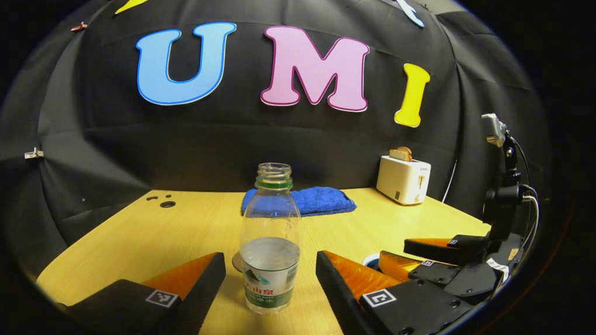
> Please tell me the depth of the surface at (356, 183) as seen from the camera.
about 74.9 cm
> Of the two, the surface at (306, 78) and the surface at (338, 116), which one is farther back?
the surface at (338, 116)
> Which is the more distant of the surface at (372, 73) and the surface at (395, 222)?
the surface at (372, 73)
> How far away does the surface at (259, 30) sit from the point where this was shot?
about 41.8 cm
